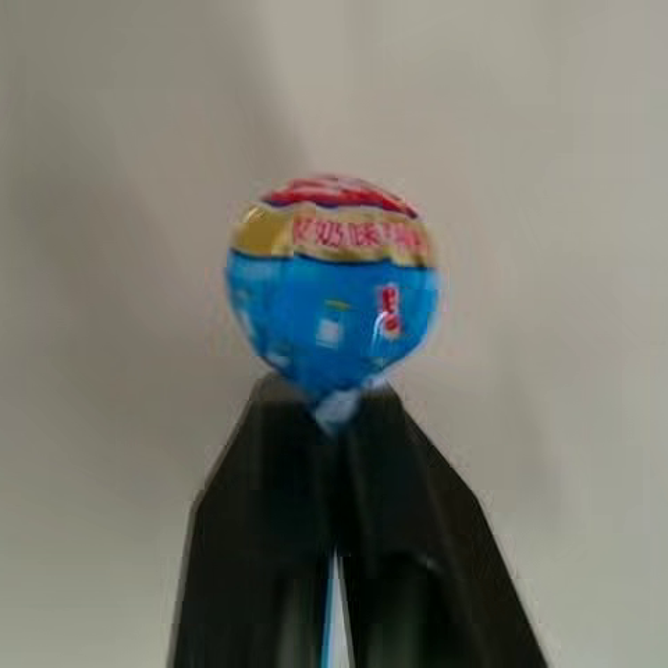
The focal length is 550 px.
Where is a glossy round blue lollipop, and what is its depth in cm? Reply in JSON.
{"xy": [331, 285], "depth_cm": 6.9}
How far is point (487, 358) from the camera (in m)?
0.103
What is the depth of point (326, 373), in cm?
7.1
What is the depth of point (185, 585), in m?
0.061
